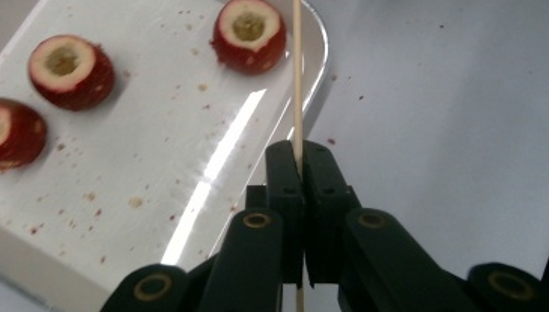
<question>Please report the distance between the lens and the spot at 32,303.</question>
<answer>roughly 13 centimeters</answer>
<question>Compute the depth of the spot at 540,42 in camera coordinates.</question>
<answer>roughly 15 centimeters</answer>
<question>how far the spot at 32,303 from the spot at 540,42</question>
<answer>roughly 25 centimeters</answer>
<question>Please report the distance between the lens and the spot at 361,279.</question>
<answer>roughly 6 centimeters</answer>
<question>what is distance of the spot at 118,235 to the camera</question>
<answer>roughly 13 centimeters</answer>
